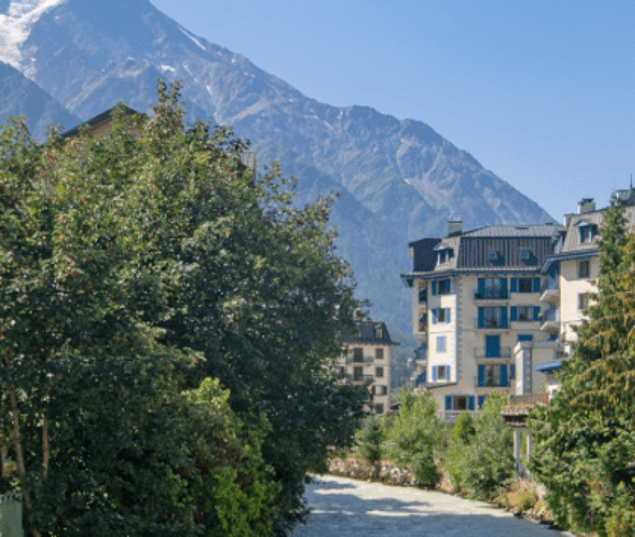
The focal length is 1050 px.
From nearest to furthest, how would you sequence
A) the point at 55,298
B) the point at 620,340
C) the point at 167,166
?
the point at 55,298 → the point at 167,166 → the point at 620,340

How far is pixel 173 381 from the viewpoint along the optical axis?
24.8 meters

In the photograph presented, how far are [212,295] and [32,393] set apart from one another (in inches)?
506

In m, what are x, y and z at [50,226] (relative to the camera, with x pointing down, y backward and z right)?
(-0.89, -22.78, -5.71)

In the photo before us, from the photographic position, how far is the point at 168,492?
24.0 m

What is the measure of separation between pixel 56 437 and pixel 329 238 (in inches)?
1070

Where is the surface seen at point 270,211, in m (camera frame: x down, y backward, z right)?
(-2.55, -47.27, -2.10)

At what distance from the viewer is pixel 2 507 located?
20.8m

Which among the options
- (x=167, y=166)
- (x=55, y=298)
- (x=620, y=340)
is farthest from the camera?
(x=620, y=340)

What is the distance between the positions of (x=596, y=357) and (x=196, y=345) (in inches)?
786

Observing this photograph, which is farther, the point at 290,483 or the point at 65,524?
the point at 290,483

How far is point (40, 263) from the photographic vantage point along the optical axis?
825 inches

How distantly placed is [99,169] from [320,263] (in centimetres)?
1283

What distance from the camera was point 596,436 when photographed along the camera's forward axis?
43671 millimetres

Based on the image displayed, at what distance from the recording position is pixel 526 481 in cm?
6323

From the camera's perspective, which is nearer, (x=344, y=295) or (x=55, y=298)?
(x=55, y=298)

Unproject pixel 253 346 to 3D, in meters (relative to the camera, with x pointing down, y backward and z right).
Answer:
(2.69, -36.43, -2.19)

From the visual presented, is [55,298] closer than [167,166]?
Yes

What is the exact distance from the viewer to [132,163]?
37.0 metres

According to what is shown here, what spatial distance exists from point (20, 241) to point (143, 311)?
566cm

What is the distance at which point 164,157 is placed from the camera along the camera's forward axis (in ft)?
130

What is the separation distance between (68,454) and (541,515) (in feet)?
129

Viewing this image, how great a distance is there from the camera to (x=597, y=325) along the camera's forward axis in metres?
43.3
